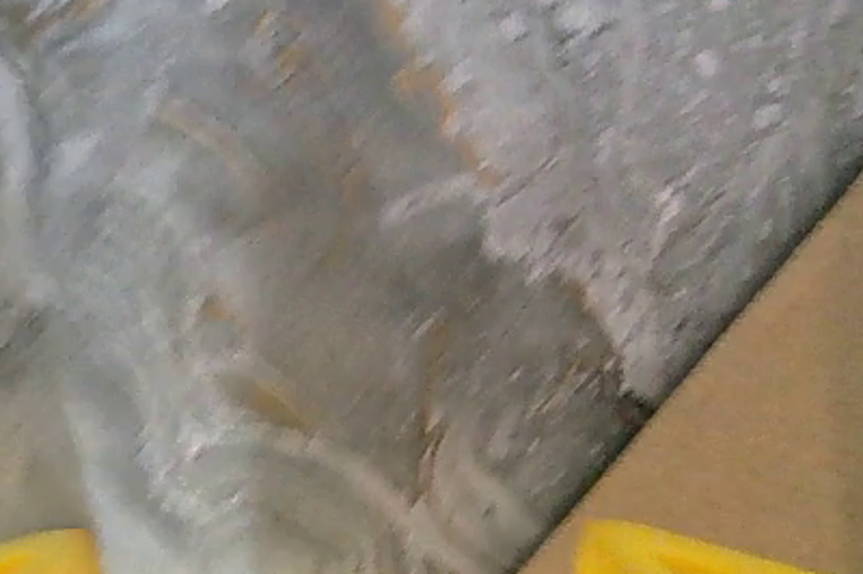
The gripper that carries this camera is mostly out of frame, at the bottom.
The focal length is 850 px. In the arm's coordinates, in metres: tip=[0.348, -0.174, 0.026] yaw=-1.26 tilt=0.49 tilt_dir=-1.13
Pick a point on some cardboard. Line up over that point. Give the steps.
Cardboard: at (827, 445)
Spot straight below the gripper: (285, 512)
Offset right in the image ≈ 0.063 m
Offset up in the image ≈ 0.005 m
Image right, in the arm's axes = (cos(yaw), sin(yaw)) = (cos(-1.26), sin(-1.26)) = (0.306, -0.952)
Image up, in the arm's axes = (-sin(yaw), cos(yaw)) = (0.952, 0.306)
Move = offset right · image right + offset up · image up = 0.063 · (0.306, -0.952) + 0.005 · (0.952, 0.306) = (0.024, -0.058) m
Target = tip + move = (0.348, -0.174) + (0.024, -0.058) = (0.372, -0.232) m
Distance to move = √(0.024² + (-0.058)²) = 0.063 m
Lined up already (within 0.02 m)? 0.063 ≥ 0.02, so no
